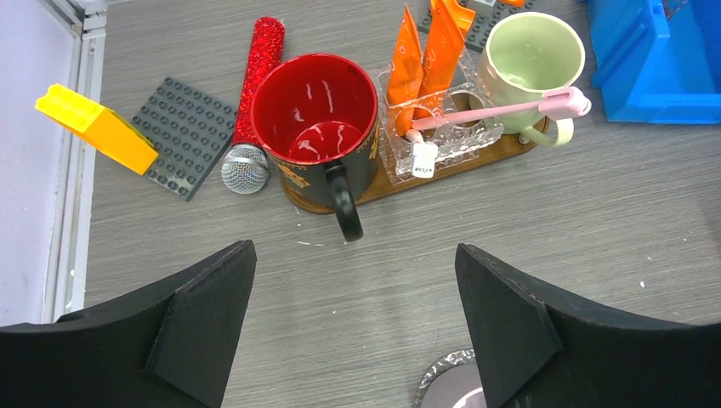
Does the blue bin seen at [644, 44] sit on the left-hand side of the gripper in this picture?
=> no
What forward advance puts the fingertips level with the blue bin? Tell me briefly.
=> Approx. 25.8 cm.
You're trying to reach the pale green mug. Move left or right? Tell me briefly.
=> Going by the photo, right.
What side-to-side motion aligns the claw with the brown wooden board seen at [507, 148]? Tell me briefly.
=> Something like 16.2 cm to the right.
Along the gripper's pointing direction, would the toothbrush seen at [564, 104] lie beyond a 20 cm advance?
=> no
What's the approach-axis offset to the pale green mug from the fingertips? Tell me briefly.
=> 27.9 cm from the fingertips.
how far left-right is the toothbrush seen at [564, 104] relative to the hand
Tell me briefly.
=> Close to 14.2 cm to the right.
